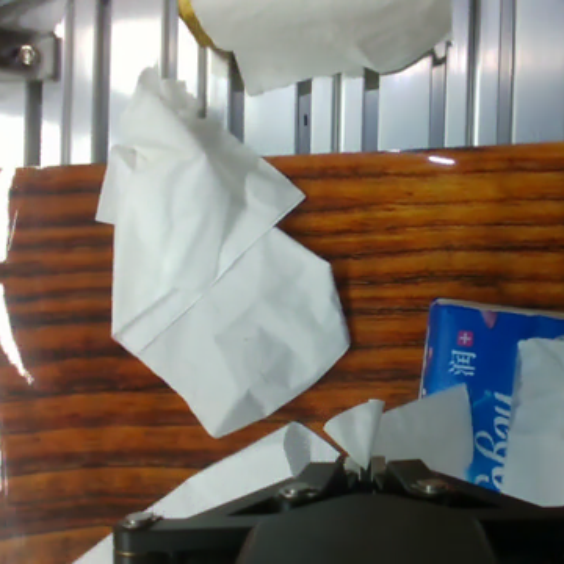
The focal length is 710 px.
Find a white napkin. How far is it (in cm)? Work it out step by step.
Pixel: (227, 320)
Opposite edges: (108, 165), (319, 377)
Span in pixels = sqrt((319 - 108)**2 + (377 - 165)**2) = 299 px
True span ~ 17.3 cm
Depth = focal length * true span / span in pixels = 710 * 17.3 / 299 = 41.1 cm
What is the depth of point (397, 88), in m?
0.416
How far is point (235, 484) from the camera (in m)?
0.407
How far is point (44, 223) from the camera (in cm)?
41.7
